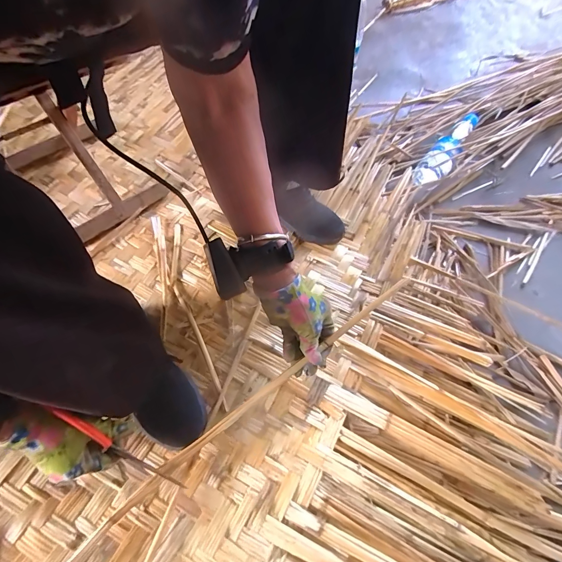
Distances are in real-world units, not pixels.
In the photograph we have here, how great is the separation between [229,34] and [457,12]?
143.8 cm

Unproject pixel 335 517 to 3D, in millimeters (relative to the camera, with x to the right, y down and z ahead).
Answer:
(69, 305, 392)

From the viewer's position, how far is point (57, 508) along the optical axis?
0.381 m

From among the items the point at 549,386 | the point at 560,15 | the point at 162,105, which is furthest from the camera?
the point at 560,15

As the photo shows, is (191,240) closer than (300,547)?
No

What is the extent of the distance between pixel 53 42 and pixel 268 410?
0.444 meters

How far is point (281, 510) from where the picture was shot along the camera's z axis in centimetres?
39.2

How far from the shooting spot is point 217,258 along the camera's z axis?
0.362 meters

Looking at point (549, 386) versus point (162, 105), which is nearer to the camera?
point (549, 386)

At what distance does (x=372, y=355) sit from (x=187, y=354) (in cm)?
29.4

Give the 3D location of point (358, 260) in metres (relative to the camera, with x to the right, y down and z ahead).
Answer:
(0.143, -0.037, 0.595)

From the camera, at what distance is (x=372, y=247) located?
0.601 metres

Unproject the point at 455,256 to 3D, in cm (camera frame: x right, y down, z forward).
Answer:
(35.0, -4.8, 64.7)

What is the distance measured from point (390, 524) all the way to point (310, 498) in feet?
0.365

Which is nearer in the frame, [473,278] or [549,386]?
[549,386]

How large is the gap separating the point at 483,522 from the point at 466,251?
46.2cm

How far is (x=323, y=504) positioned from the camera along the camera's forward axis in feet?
1.308

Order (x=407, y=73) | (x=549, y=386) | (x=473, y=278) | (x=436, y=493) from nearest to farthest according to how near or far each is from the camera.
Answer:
(x=436, y=493) → (x=549, y=386) → (x=473, y=278) → (x=407, y=73)

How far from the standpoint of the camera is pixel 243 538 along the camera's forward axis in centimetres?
37.9

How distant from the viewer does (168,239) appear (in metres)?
0.597

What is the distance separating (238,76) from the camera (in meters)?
0.280

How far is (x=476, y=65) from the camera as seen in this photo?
1.004 m

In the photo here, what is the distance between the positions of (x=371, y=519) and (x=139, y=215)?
2.075 feet
